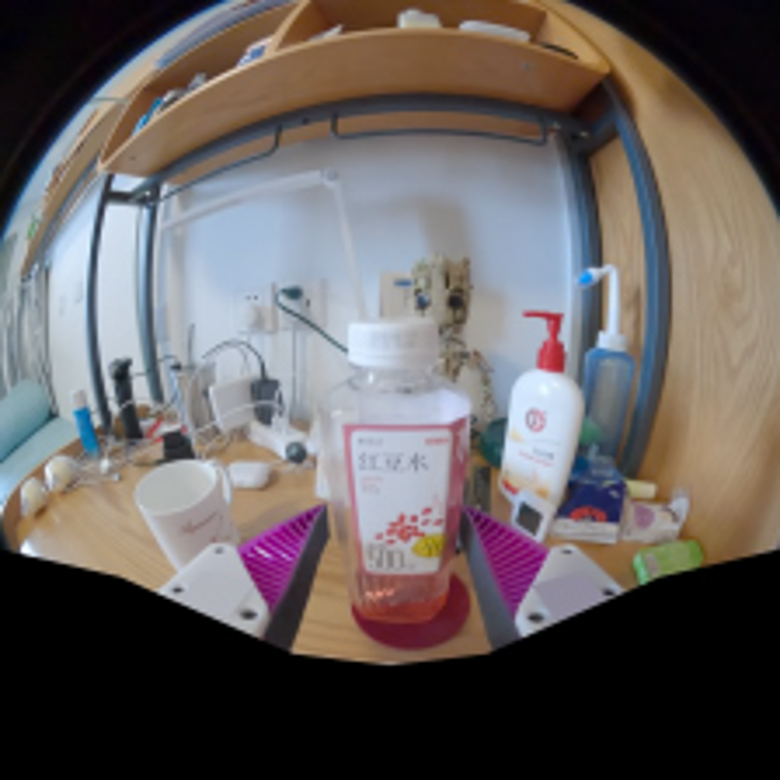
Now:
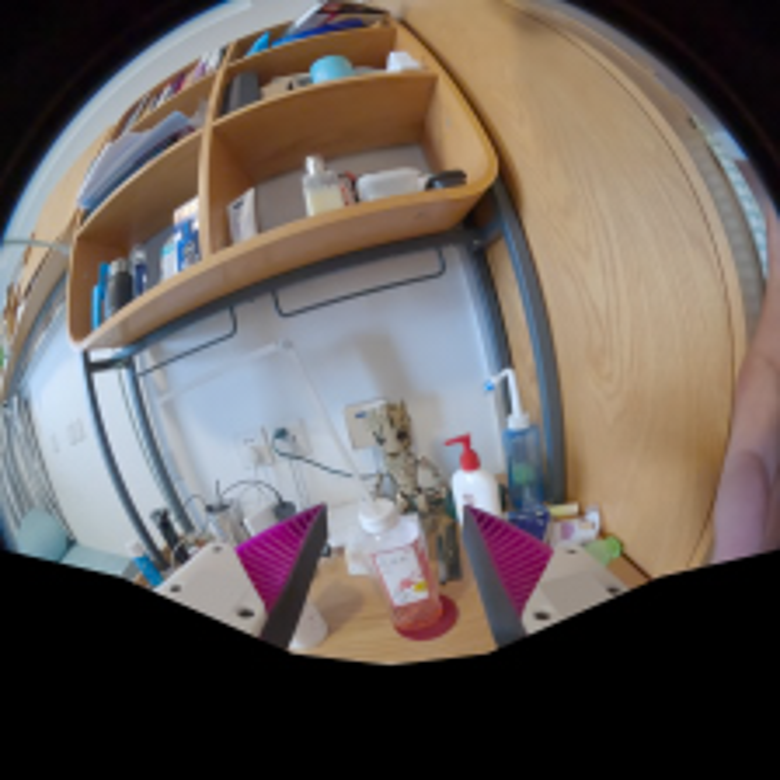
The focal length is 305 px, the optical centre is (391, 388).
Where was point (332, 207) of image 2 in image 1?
[428, 26]
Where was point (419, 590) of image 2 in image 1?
[424, 553]
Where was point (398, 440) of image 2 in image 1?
[449, 307]
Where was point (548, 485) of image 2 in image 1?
[625, 449]
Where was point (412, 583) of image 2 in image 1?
[416, 534]
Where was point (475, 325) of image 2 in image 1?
[566, 232]
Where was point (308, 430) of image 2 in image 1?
[328, 295]
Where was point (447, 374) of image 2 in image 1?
[523, 274]
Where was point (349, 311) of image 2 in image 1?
[420, 170]
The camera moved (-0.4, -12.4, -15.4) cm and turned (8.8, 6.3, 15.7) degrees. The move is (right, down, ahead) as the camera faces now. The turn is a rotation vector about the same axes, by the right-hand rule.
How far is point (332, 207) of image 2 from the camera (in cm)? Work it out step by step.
In image 1: (428, 26)
Lens distortion: too large to triangulate
Depth by eye ≈ 31.8 cm
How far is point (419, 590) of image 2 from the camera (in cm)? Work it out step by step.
In image 1: (424, 553)
Lens distortion: too large to triangulate
Depth by eye ≈ 28.0 cm
